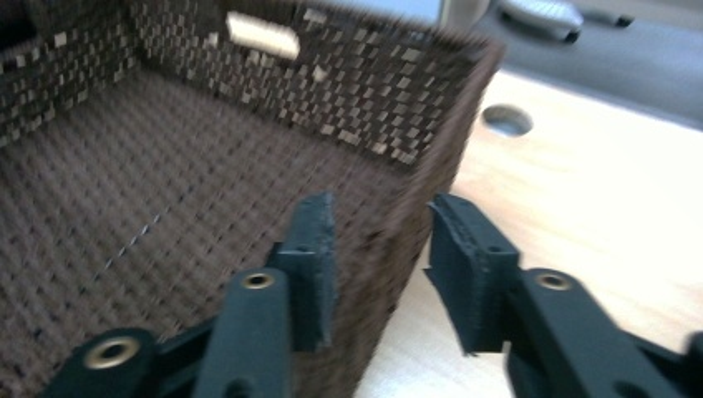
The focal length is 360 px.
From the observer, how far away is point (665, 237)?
26.7 centimetres

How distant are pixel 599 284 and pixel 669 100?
1.592m

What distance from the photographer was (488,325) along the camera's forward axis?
0.244 feet

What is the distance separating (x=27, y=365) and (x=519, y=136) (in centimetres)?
40.0

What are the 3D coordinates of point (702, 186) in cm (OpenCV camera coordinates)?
(29.3, -1.0, 29.9)

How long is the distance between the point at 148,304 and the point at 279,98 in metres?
0.195

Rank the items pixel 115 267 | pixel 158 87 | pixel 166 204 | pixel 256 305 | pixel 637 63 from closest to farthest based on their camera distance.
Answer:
pixel 256 305
pixel 115 267
pixel 166 204
pixel 158 87
pixel 637 63

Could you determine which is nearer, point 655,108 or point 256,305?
point 256,305

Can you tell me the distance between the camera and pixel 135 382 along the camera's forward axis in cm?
5.0

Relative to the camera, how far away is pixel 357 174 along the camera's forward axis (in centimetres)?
28.9

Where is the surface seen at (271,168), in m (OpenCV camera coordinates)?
(-0.064, -0.024, 0.291)

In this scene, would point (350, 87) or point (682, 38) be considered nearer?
point (350, 87)

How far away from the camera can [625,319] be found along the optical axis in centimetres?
22.8

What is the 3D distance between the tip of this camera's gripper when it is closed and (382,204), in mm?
157

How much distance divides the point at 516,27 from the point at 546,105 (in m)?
1.663

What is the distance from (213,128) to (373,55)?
16.1cm

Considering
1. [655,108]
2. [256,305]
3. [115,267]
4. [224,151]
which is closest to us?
[256,305]

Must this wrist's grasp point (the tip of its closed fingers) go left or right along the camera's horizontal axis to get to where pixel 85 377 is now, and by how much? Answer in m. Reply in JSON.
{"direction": "left", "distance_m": 0.046}

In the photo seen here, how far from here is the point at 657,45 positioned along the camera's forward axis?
63.97 inches

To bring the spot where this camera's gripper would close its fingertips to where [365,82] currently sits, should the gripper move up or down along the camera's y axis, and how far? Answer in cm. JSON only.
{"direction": "up", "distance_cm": 9.3}

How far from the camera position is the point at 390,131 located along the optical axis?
0.923ft

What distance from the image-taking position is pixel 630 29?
1723 mm

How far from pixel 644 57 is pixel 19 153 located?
82.32 inches

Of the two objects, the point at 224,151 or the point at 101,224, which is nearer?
the point at 101,224

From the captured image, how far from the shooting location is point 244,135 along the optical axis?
318 millimetres

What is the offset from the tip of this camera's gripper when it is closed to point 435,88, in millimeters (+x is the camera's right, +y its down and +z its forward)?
(48, -80, 129)

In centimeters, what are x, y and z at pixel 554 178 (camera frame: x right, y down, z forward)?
(17.4, -1.7, 30.6)
